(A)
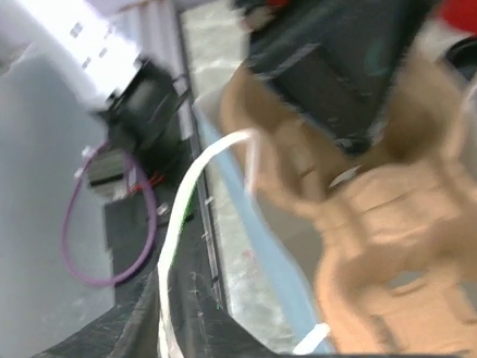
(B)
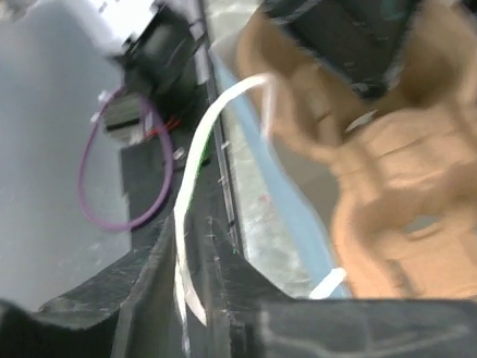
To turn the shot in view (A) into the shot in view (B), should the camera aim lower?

yes

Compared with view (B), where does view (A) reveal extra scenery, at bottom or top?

top

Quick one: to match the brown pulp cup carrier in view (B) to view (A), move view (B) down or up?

down

